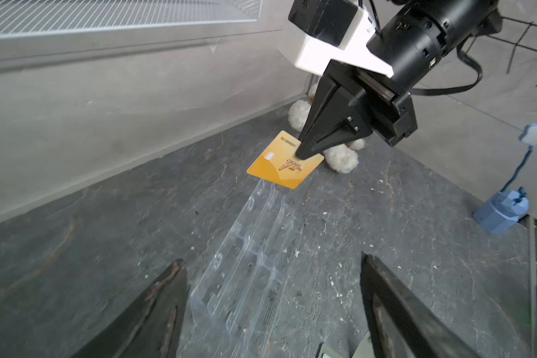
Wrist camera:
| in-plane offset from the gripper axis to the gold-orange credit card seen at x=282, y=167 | 0.01 metres to the right, 0.04 metres down |
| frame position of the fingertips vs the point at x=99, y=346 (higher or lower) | higher |
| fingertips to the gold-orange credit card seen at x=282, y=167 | 0.15 metres |
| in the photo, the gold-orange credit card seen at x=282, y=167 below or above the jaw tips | above |
